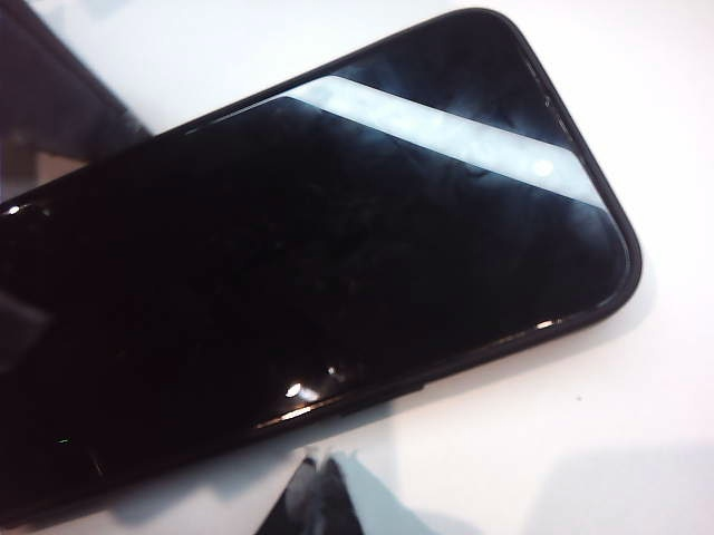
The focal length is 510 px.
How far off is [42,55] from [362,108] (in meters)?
0.077

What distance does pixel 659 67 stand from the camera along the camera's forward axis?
0.120 metres

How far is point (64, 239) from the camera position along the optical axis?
126mm

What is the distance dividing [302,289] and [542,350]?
0.052m

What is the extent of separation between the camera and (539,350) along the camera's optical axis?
106mm

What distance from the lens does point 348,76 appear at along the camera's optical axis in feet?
0.406

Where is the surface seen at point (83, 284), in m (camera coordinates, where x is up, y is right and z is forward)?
(-0.004, -0.066, 0.121)

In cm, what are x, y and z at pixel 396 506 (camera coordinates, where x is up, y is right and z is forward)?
(-4.8, 0.7, 10.2)

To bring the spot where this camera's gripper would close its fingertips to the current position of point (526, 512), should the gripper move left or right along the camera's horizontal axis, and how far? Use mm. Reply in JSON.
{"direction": "right", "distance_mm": 40}

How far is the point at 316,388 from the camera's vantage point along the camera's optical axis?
102 millimetres

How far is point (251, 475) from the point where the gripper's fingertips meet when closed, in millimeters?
22

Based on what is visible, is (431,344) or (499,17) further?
(499,17)

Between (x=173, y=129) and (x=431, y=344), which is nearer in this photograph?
(x=431, y=344)

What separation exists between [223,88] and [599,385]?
0.123 m

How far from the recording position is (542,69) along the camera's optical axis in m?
0.115

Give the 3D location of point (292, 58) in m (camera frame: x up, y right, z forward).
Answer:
(0.059, -0.020, 0.144)

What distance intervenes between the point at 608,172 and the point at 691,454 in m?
0.060

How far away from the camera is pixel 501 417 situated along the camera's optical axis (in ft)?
0.339

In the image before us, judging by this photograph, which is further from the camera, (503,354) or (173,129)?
(173,129)

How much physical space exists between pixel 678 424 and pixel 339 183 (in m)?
0.083

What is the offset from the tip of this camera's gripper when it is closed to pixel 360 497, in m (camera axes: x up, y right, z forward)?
(-0.010, 0.008, 0.008)

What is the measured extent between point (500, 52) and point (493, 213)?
0.131ft

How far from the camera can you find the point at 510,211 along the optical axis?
105mm

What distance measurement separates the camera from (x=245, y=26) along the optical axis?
0.151m
